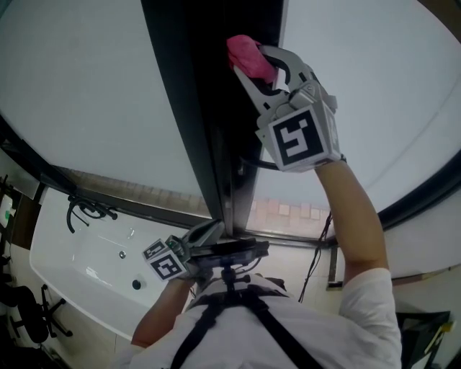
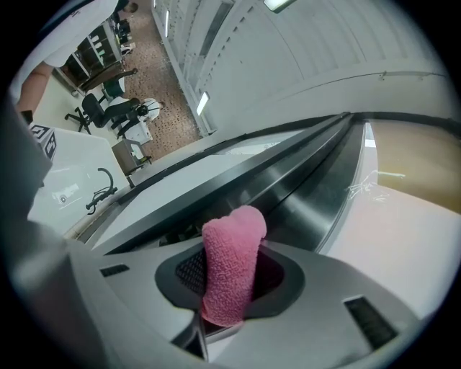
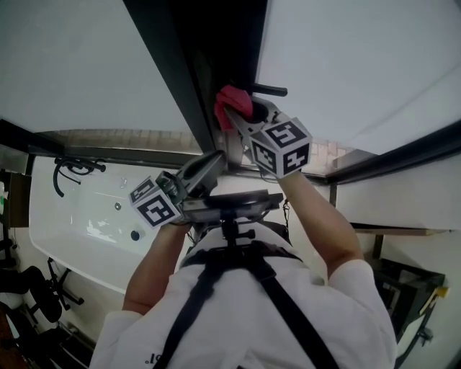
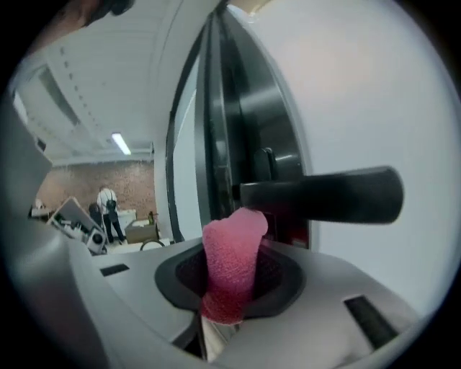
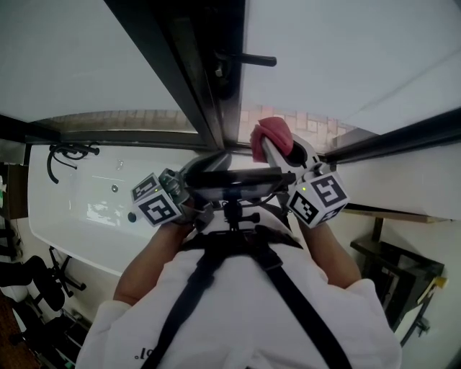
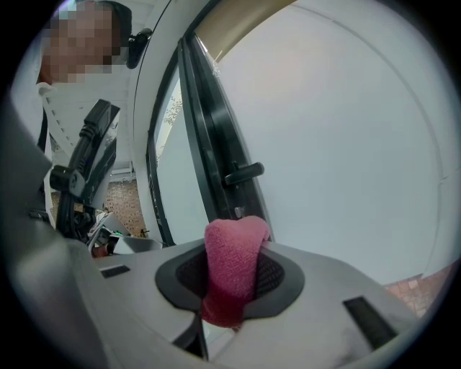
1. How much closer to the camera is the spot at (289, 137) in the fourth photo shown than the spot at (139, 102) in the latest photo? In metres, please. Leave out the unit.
1.01
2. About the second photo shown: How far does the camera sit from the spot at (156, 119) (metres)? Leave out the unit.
3.11
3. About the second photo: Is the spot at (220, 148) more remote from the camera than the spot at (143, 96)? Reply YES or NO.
NO.
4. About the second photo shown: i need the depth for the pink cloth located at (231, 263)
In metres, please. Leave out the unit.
0.07
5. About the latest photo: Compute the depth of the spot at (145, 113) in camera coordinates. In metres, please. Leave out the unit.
1.33
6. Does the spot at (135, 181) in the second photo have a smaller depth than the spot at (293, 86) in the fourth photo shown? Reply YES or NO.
NO.
